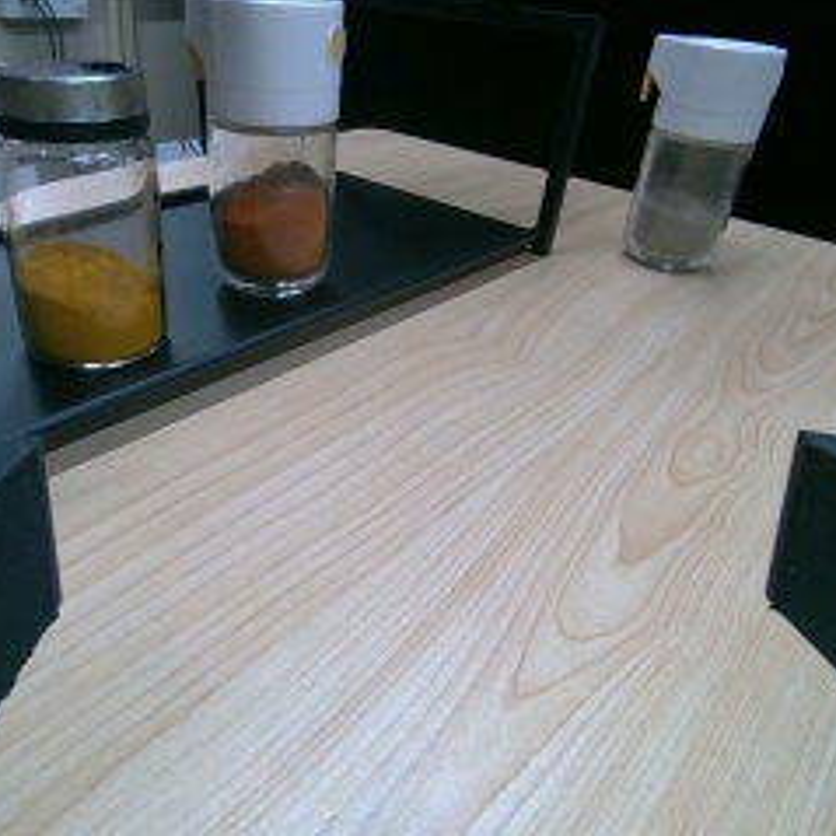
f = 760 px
If the image were rotated 180 degrees, which side of the metal-lidded spice jar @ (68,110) would the white-capped shaker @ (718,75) be on, left or right?
left
Looking at this photo, which side of the white-capped shaker holds the metal-lidded spice jar, right or left?
left
Which wording, farther from or closer to, turns 'the white-capped shaker is ___ the lens than the metal-lidded spice jar' into an incorrect statement?
closer to
